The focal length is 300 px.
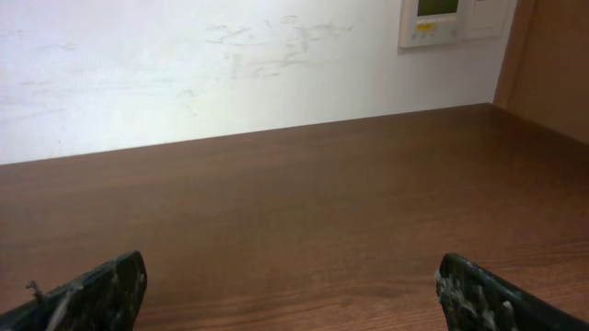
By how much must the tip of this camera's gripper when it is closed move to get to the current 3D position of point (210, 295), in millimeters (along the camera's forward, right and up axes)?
(193, -79, -92)

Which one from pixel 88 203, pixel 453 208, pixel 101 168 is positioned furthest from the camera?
pixel 101 168

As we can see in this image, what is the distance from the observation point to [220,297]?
28.5 centimetres

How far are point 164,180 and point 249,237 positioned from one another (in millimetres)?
211

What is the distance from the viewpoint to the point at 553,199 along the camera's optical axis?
37.1 cm

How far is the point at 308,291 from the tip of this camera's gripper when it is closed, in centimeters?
20.8

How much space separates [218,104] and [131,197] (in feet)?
0.784

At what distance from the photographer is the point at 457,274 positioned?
0.272 ft

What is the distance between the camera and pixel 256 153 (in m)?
0.543

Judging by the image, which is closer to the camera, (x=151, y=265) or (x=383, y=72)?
(x=151, y=265)

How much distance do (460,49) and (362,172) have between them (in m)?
0.373

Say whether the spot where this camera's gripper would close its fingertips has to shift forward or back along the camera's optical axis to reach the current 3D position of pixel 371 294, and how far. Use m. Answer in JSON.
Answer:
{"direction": "forward", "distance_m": 0.181}

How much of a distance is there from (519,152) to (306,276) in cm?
41.7

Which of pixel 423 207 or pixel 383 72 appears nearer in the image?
pixel 423 207

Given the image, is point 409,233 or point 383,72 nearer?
point 409,233

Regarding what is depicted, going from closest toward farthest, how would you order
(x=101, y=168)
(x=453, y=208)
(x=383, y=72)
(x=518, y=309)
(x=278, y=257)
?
(x=518, y=309) → (x=278, y=257) → (x=453, y=208) → (x=101, y=168) → (x=383, y=72)

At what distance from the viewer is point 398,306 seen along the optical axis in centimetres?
26.2

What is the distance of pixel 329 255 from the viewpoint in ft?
1.051

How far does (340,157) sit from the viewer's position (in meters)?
0.503

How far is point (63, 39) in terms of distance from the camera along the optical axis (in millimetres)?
494

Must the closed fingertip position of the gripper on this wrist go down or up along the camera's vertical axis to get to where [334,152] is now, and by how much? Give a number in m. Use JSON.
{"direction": "up", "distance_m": 0.056}

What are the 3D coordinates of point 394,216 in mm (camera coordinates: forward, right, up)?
(366, 125, -64)

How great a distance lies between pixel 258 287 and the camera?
0.292 meters

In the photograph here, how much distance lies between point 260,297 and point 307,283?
4.7 centimetres

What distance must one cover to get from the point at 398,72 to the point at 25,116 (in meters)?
0.718

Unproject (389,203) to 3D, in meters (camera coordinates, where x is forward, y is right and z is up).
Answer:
(0.388, 0.127, -0.051)

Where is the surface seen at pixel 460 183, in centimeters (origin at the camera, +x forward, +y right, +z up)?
(41.5, 23.5, -2.7)
